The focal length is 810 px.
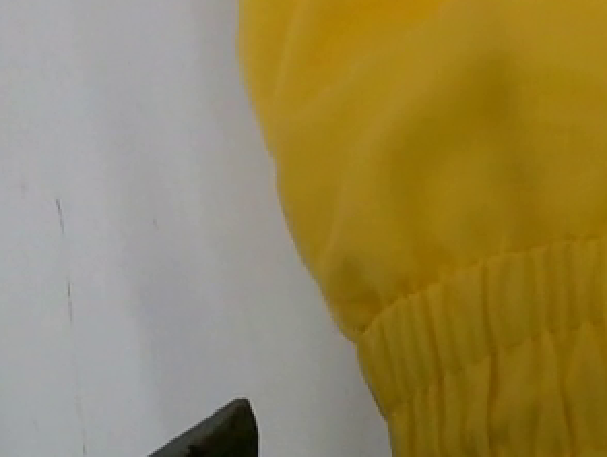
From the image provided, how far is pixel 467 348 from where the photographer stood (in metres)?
0.113

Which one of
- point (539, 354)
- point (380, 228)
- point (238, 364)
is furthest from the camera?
point (238, 364)

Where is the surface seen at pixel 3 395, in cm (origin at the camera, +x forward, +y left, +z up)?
(26.3, 9.3, -5.3)

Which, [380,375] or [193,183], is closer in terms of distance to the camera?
[380,375]

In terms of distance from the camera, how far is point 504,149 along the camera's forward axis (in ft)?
0.453

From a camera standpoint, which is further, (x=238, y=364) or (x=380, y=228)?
(x=238, y=364)

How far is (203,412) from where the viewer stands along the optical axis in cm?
23.0

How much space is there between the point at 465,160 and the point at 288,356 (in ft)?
0.318

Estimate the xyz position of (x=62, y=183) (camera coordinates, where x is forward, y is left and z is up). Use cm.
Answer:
(25.7, 7.1, 1.3)

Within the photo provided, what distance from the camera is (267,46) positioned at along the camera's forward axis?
0.630ft

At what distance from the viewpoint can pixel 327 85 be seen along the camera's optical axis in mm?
170

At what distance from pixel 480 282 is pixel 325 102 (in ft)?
0.202

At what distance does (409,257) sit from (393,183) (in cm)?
1.4

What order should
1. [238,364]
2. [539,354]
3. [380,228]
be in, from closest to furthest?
[539,354]
[380,228]
[238,364]

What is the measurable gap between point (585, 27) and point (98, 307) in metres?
0.163

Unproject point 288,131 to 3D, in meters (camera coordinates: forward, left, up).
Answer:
(0.168, 0.003, 0.019)

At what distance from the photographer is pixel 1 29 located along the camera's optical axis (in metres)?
0.270

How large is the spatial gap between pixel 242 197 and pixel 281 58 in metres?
0.054

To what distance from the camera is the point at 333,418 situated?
21.2cm

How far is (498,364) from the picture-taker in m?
0.110

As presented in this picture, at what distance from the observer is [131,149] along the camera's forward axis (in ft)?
0.808

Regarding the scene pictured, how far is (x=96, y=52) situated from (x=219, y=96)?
0.044 metres

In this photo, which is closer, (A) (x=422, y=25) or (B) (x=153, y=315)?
(A) (x=422, y=25)
